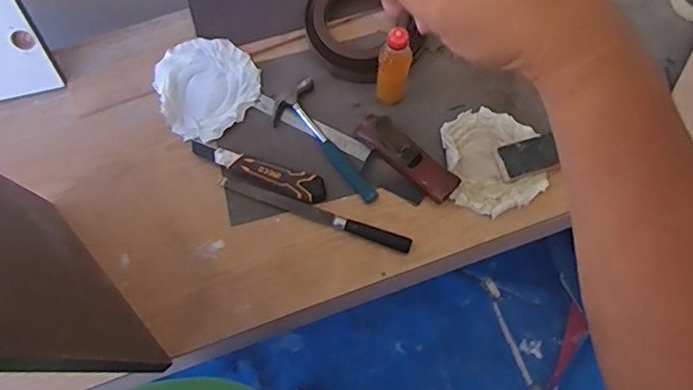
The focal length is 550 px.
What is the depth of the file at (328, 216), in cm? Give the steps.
Edge pixels: (220, 182), (411, 247)
Physical span ≈ 33.0 cm
Span in pixels = √((411 - 220)² + (247 - 182)²) = 202 px
Depth = focal length · physical span / span in pixels = 550 · 33.0 / 202 = 89.9 cm
